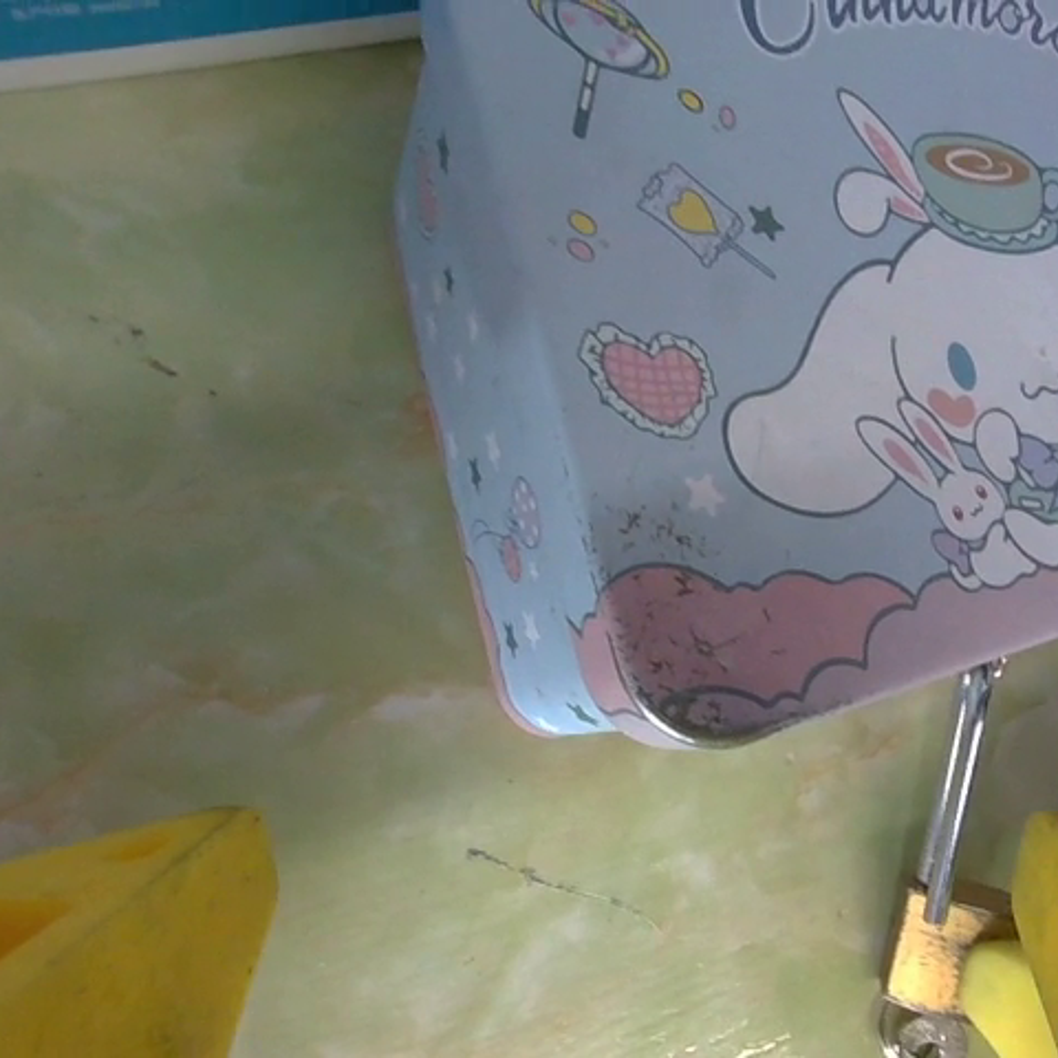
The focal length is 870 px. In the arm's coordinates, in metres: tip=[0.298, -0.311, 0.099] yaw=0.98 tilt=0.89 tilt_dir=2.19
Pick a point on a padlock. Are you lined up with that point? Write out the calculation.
Padlock: at (931, 951)
Going straight down, the gripper lands at: (473, 796)
Gap right in the image ≈ 0.099 m
Gap up in the image ≈ -0.031 m
Image right, in the arm's axes = (cos(yaw), sin(yaw)) = (cos(0.98), sin(0.98)) = (0.557, 0.830)
Image up, in the arm's axes = (-sin(yaw), cos(yaw)) = (-0.830, 0.557)
Move = gap right * image right + gap up * image up = 0.099 * (0.557, 0.830) + (-0.031) * (-0.830, 0.557) = (0.081, 0.065) m
Goal = tip + move = (0.298, -0.311) + (0.081, 0.065) = (0.379, -0.246) m
Length of the move = sqrt(0.081^2 + 0.065^2) = 0.104 m
Lined up (within 0.02 m)? 0.104 >= 0.02, so no
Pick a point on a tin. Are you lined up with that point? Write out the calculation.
Tin: at (854, 331)
Going straight down, the gripper lands at: (473, 796)
Gap right in the image ≈ 0.037 m
Gap up in the image ≈ 0.069 m
Image right, in the arm's axes = (cos(yaw), sin(yaw)) = (cos(0.98), sin(0.98)) = (0.557, 0.830)
Image up, in the arm's axes = (-sin(yaw), cos(yaw)) = (-0.830, 0.557)
Move = gap right * image right + gap up * image up = 0.037 * (0.557, 0.830) + 0.069 * (-0.830, 0.557) = (-0.037, 0.069) m
Goal = tip + move = (0.298, -0.311) + (-0.037, 0.069) = (0.261, -0.242) m
Length of the move = sqrt((-0.037)^2 + 0.069^2) = 0.078 m
Lined up (within 0.02 m)? 0.078 >= 0.02, so no
